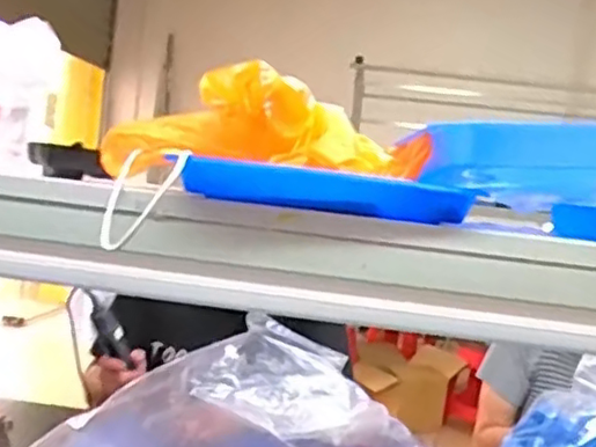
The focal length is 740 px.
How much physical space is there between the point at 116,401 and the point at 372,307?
491mm

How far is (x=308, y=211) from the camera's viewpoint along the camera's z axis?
23.21 inches

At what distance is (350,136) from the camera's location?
0.654 m

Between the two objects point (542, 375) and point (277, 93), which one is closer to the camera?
point (277, 93)

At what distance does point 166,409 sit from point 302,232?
1.718ft

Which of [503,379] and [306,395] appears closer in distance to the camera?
[306,395]

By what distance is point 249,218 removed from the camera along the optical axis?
0.582 meters

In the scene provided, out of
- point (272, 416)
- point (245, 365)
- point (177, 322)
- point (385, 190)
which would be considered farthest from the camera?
point (177, 322)

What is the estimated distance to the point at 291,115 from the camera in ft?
2.268

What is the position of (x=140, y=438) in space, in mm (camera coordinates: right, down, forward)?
(-214, 291, 1008)

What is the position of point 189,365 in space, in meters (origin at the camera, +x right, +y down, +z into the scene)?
(-0.142, 0.185, 0.969)

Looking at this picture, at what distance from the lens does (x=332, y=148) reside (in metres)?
0.649

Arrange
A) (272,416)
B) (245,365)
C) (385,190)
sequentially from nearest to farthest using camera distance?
(385,190) → (272,416) → (245,365)

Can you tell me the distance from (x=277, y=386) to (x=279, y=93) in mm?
421

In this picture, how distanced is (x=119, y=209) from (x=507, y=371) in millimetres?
1203

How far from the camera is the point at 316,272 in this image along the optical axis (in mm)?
630

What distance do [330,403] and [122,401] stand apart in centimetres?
28.6

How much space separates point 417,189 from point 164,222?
0.190m

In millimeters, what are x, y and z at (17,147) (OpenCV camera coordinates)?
(-281, -76, 748)

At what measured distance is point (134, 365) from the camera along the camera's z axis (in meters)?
1.236

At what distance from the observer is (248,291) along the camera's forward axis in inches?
24.70

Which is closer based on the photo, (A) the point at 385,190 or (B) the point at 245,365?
(A) the point at 385,190

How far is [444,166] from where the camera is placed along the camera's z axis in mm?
620
